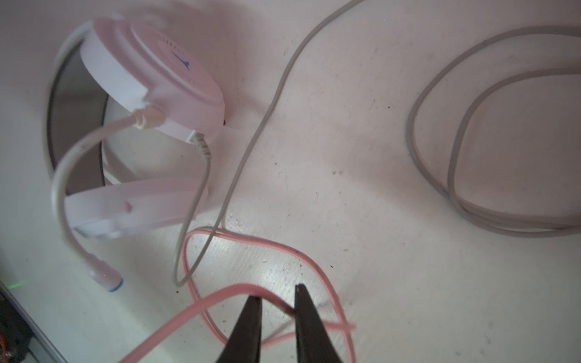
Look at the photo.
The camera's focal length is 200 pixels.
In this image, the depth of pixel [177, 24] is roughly 9 inches.
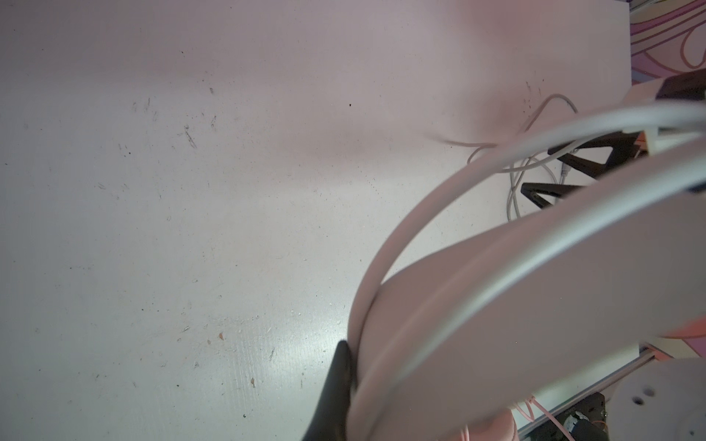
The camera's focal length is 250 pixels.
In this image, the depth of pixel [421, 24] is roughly 13 inches.
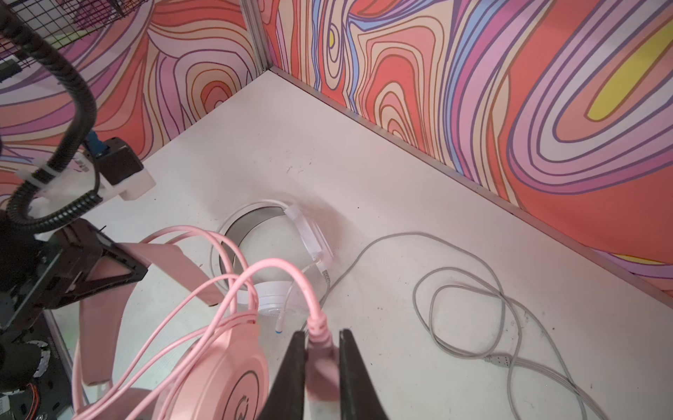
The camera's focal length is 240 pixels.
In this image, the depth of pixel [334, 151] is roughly 22 inches.
